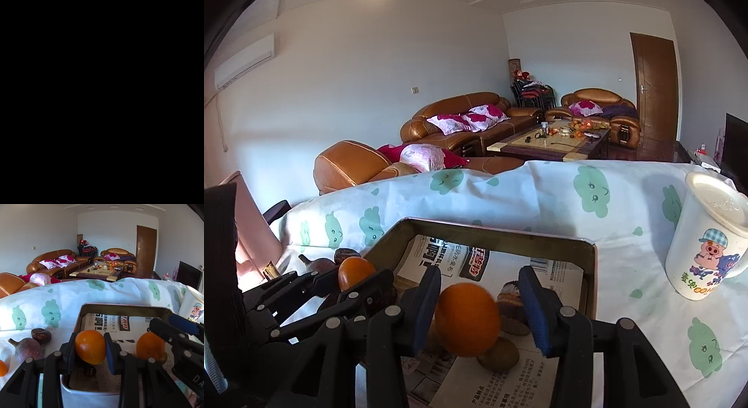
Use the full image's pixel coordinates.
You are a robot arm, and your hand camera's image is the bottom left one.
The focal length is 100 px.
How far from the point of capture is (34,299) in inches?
7.02

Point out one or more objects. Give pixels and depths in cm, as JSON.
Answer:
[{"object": "purple fig-shaped fruit", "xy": [28, 351], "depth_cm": 9.3}, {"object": "white cloth", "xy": [65, 301], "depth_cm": 19.4}]

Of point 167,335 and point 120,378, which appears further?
point 120,378

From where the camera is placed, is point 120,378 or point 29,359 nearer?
point 29,359

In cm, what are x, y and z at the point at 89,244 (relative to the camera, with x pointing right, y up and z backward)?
(-46.3, 258.9, -343.4)

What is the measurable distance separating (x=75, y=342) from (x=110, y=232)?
451.6cm

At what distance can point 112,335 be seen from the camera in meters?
0.177

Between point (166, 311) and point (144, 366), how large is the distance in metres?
0.173

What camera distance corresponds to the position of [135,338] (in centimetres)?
17.2

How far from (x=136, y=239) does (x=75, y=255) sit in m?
2.649

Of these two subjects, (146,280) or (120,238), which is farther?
(120,238)

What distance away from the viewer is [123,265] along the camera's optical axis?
7.496 ft

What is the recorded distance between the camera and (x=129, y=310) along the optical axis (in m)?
0.192

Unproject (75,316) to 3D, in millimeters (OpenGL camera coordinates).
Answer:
(-57, -23, -197)

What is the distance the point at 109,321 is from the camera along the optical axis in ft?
0.650

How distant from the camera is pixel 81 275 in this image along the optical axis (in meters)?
1.449

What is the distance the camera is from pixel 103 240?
11.440 feet

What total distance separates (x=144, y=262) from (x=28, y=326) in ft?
14.985
